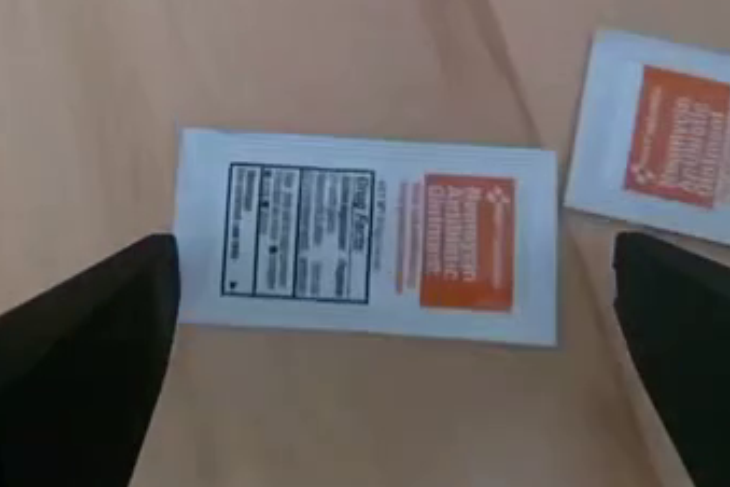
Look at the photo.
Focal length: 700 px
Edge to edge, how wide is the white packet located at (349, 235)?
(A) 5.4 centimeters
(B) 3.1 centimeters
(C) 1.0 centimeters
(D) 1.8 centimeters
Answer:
B
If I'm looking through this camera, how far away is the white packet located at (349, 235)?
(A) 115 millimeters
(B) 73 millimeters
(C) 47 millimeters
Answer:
A
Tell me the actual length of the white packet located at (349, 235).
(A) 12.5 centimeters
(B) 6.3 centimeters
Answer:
B
